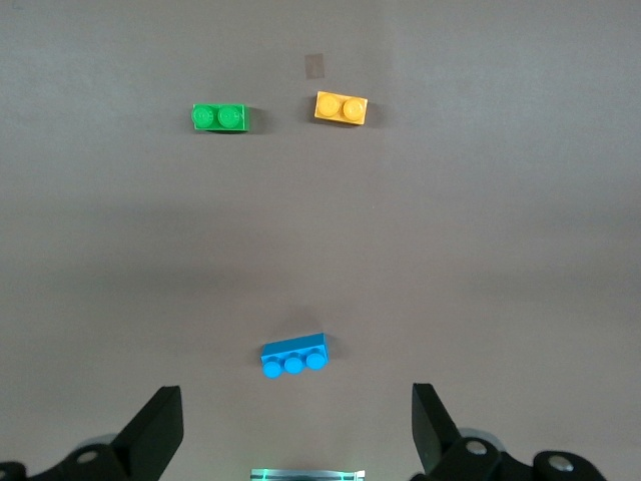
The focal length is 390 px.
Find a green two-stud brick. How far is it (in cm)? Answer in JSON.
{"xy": [214, 117], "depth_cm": 47.5}
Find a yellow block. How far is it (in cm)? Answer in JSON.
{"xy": [337, 107], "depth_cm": 46.9}
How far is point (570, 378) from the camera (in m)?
0.621
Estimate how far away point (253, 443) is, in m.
0.649
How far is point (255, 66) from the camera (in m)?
0.500
